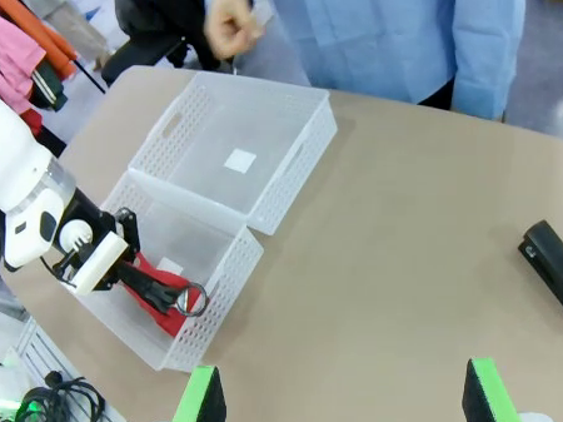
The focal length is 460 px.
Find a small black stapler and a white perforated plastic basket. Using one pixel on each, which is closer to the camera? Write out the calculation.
Small black stapler: at (543, 248), depth ≈ 43.7 cm
White perforated plastic basket: at (238, 144), depth ≈ 72.0 cm
Depths: 43.7 < 72.0
Closer to the camera: small black stapler
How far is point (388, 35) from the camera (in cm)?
60.3
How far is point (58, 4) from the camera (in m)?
2.225
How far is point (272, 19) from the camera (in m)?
2.474
